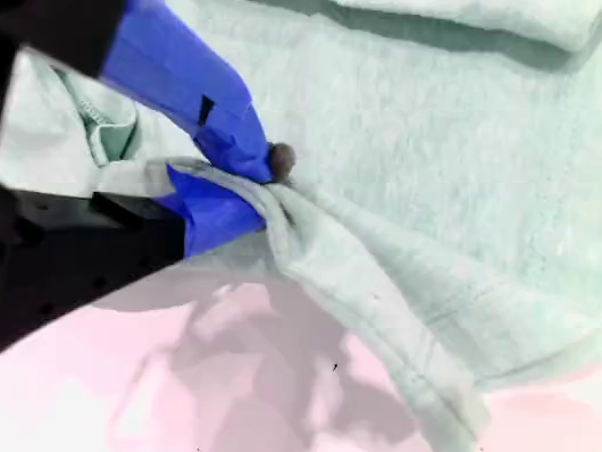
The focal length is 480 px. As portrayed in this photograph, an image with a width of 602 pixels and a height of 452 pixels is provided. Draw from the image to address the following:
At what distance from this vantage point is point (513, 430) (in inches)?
4.97

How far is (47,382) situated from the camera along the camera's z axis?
23.7 centimetres

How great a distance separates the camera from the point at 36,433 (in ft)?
0.78

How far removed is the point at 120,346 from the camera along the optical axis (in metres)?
0.21

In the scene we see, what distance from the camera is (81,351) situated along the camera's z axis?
228mm

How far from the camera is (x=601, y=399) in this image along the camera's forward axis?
0.12m

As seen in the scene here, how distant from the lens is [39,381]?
9.47 inches
